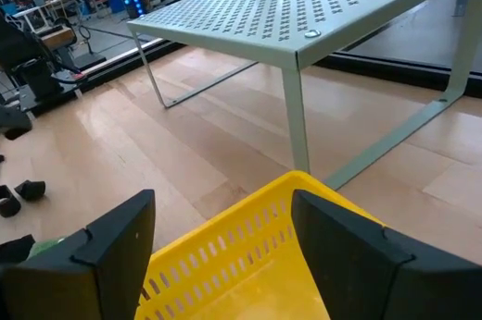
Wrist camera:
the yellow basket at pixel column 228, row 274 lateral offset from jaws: 0.9 centimetres to the right.
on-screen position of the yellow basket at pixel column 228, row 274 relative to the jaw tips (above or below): Below.
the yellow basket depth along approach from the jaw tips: 6.3 centimetres.
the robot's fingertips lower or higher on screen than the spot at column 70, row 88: Lower.
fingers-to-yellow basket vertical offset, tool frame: 9.2 centimetres down.
